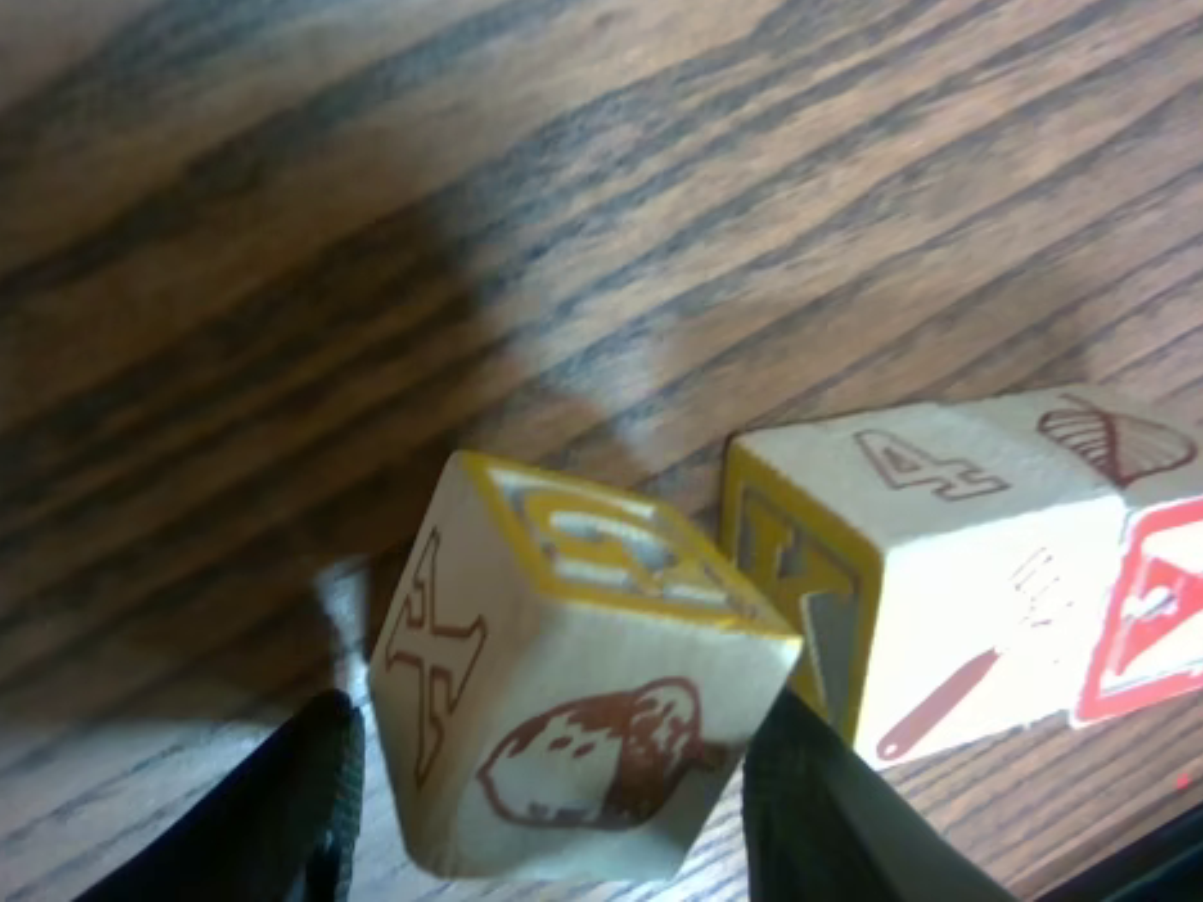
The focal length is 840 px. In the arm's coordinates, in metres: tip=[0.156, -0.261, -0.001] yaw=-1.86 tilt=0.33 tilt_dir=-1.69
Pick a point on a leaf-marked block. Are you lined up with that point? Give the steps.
Leaf-marked block: at (582, 661)
Going straight down, the gripper lands at: (534, 736)
Offset right in the image ≈ -0.002 m
Offset up in the image ≈ 0.023 m
Image right, in the arm's axes = (cos(yaw), sin(yaw)) = (cos(-1.86), sin(-1.86)) = (-0.285, -0.958)
Image up, in the arm's axes = (-sin(yaw), cos(yaw)) = (0.958, -0.285)
Move = offset right · image right + offset up · image up = -0.002 · (-0.285, -0.958) + 0.023 · (0.958, -0.285) = (0.023, -0.005) m
New position = tip + move = (0.156, -0.261) + (0.023, -0.005) = (0.179, -0.266) m
Distance to move = √(0.023² + (-0.005)²) = 0.024 m
Lined up (within 0.02 m)? 0.024 ≥ 0.02, so no
